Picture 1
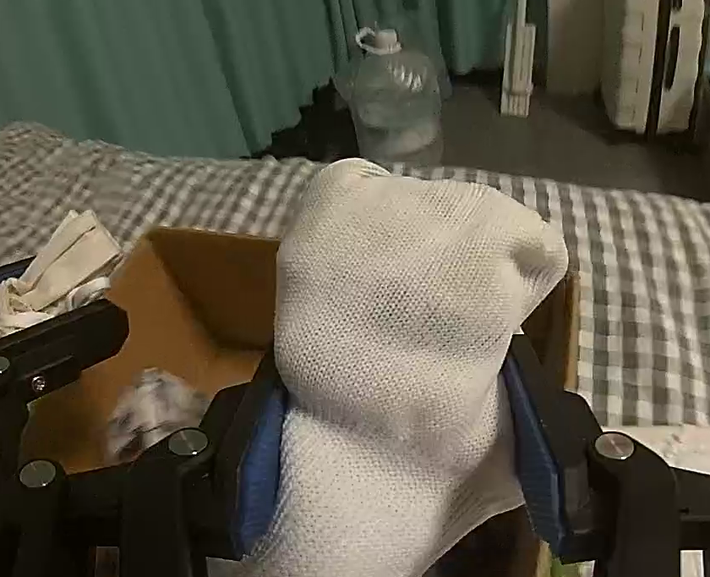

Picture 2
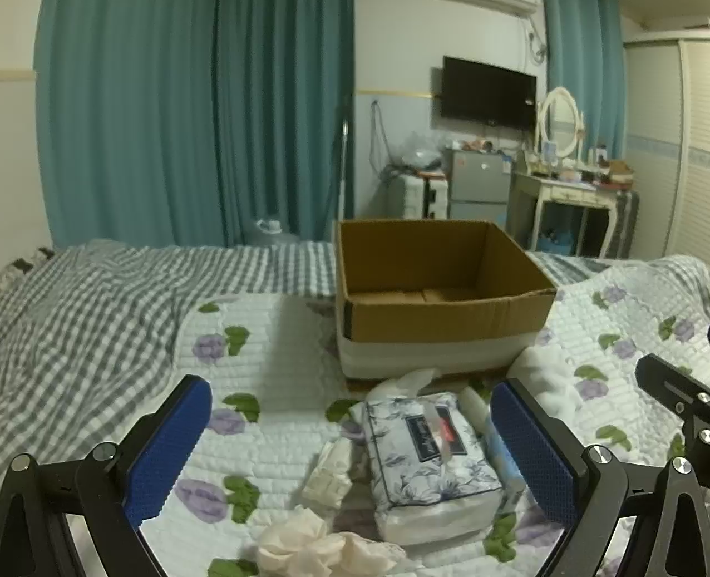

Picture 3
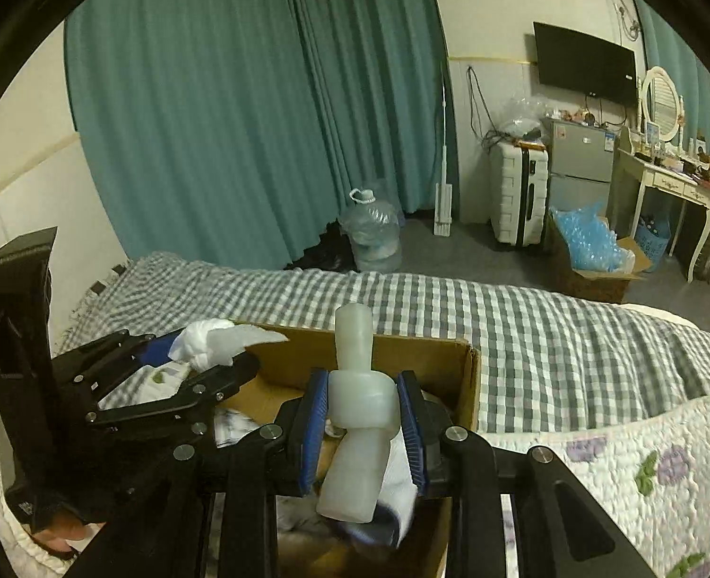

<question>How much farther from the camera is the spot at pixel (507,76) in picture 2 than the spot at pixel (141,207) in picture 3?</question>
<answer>101.9 cm.</answer>
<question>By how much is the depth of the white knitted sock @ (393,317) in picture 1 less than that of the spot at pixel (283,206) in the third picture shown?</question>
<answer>138.6 cm.</answer>
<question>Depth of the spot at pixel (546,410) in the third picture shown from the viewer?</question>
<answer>21.1 cm.</answer>
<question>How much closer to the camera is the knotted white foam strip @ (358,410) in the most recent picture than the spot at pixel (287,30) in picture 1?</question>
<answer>153.0 cm.</answer>
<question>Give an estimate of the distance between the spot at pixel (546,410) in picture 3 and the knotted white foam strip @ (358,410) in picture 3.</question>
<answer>21.6 cm.</answer>
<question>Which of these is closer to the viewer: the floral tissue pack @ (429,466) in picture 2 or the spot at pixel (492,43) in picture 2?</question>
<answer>The floral tissue pack @ (429,466) in picture 2.</answer>
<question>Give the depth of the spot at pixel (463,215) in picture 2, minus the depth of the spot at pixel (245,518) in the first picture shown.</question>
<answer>178.0 cm.</answer>
